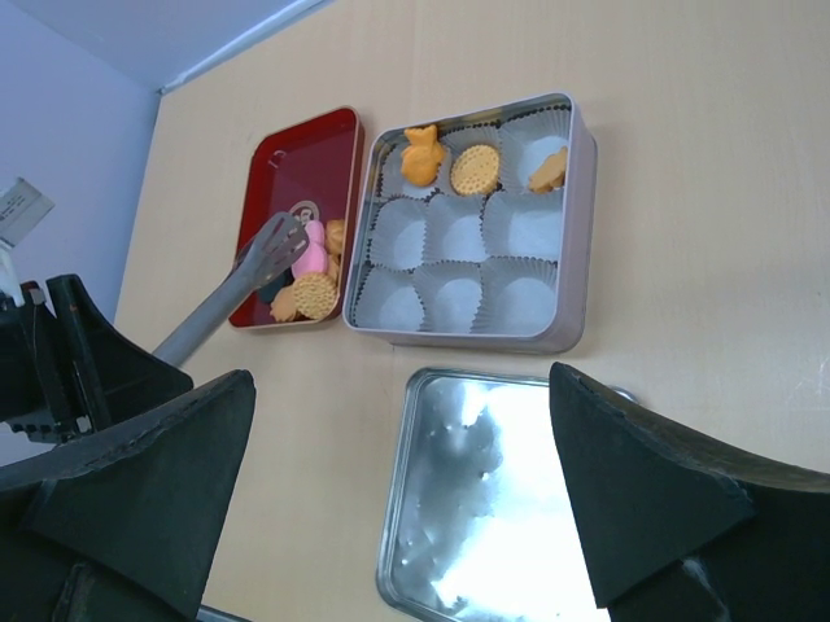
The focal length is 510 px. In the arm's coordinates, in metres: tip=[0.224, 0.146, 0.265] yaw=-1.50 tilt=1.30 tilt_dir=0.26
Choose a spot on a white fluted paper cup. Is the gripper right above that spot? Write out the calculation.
White fluted paper cup: pixel (523, 223)
Going straight down, the gripper lands at: (618, 451)
Gap right in the picture ≈ -0.043 m
Gap up in the picture ≈ 0.176 m
Picture right, in the arm's axes = (cos(yaw), sin(yaw)) = (cos(-1.50), sin(-1.50)) = (0.071, -0.997)
Picture up, in the arm's axes = (-sin(yaw), cos(yaw)) = (0.997, 0.071)
Move = gap right × picture right + gap up × picture up = -0.043 × (0.071, -0.997) + 0.176 × (0.997, 0.071) = (0.172, 0.055) m
Goal = tip + move = (0.224, 0.146) + (0.172, 0.055) = (0.396, 0.201) m
Length of the move = √(0.172² + 0.055²) = 0.181 m
Lined up (within 0.02 m)? 0.181 ≥ 0.02, so no
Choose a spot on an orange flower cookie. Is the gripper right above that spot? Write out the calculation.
Orange flower cookie: pixel (424, 154)
Going straight down, the gripper lands at: (618, 451)
Gap right in the picture ≈ -0.111 m
Gap up in the picture ≈ 0.253 m
Picture right, in the arm's axes = (cos(yaw), sin(yaw)) = (cos(-1.50), sin(-1.50)) = (0.071, -0.997)
Picture up, in the arm's axes = (-sin(yaw), cos(yaw)) = (0.997, 0.071)
Move = gap right × picture right + gap up × picture up = -0.111 × (0.071, -0.997) + 0.253 × (0.997, 0.071) = (0.244, 0.129) m
Goal = tip + move = (0.224, 0.146) + (0.244, 0.129) = (0.468, 0.275) m
Length of the move = √(0.244² + 0.129²) = 0.276 m
Lined up (within 0.02 m)? 0.276 ≥ 0.02, so no
